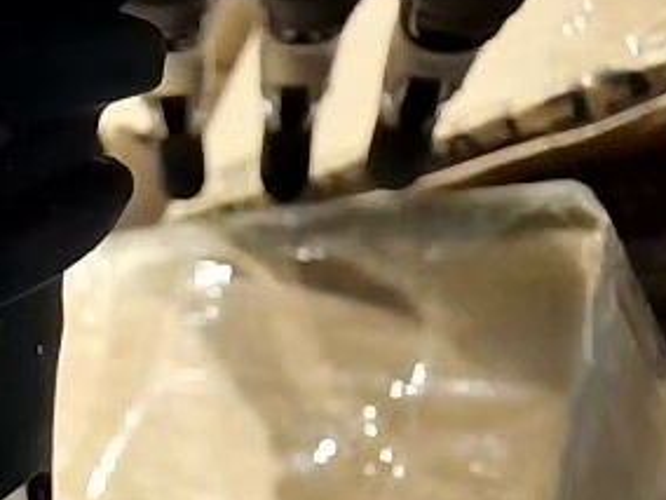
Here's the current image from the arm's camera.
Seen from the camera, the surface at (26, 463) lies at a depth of 6.6 cm.
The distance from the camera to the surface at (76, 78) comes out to 5.5 cm.
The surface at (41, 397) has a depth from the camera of 6.6 cm.
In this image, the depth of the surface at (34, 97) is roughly 5.2 cm.
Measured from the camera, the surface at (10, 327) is 5.9 cm away.
